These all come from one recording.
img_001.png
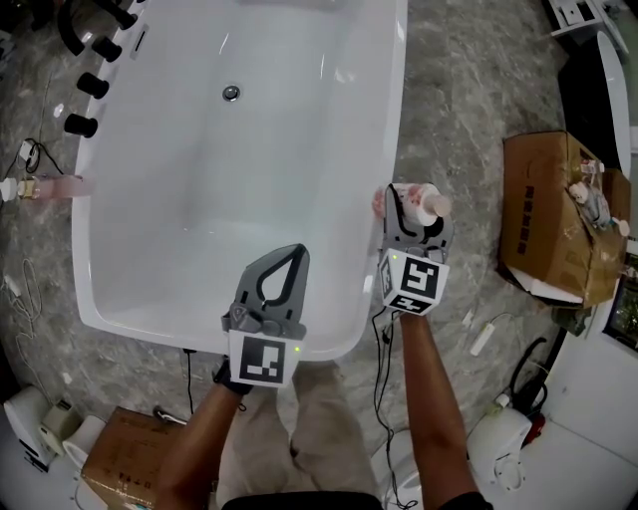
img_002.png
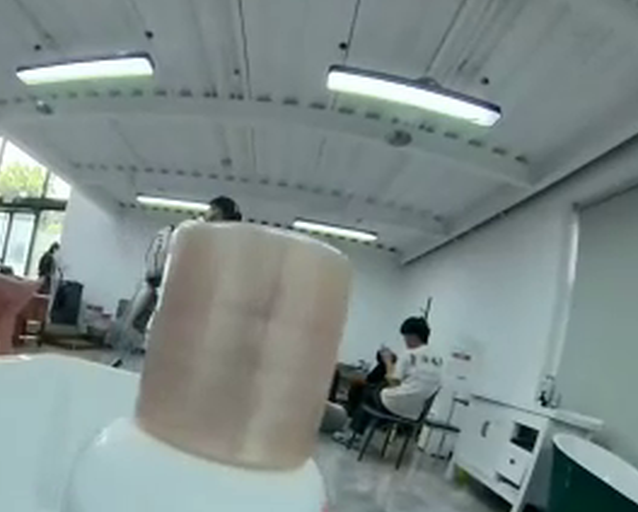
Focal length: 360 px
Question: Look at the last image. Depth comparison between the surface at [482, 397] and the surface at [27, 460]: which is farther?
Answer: The surface at [482, 397]

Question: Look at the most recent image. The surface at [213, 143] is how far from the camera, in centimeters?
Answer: 437 centimeters

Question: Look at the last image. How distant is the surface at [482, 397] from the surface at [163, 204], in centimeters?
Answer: 465 centimeters

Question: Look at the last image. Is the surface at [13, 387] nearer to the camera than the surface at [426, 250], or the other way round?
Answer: The surface at [13, 387]

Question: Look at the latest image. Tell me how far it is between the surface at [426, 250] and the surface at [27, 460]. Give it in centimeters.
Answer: 575 centimeters

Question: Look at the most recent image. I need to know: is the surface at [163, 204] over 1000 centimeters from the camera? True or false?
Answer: False

